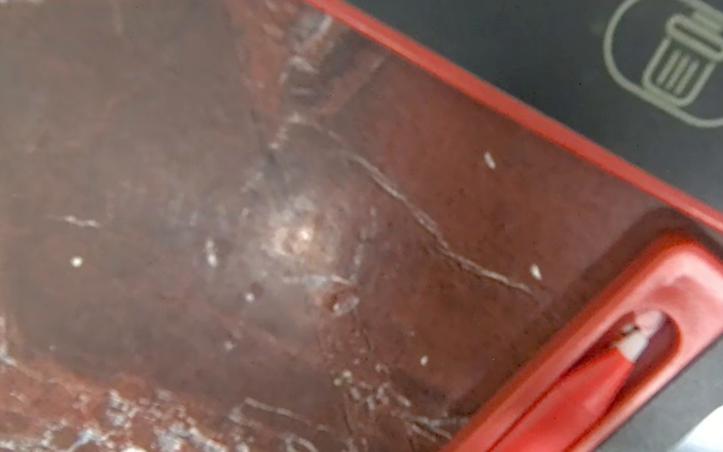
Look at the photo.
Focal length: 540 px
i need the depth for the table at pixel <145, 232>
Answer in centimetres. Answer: 9.4 cm, roughly.
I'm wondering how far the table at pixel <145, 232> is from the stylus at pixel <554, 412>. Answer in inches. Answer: I'd say 2.8 in.
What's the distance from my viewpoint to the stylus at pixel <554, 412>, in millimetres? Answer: I'd estimate 84 mm.
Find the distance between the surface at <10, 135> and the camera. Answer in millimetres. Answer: Close to 93 mm.
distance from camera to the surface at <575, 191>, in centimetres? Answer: Estimated at 7.6 cm.
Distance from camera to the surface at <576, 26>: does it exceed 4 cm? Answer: yes
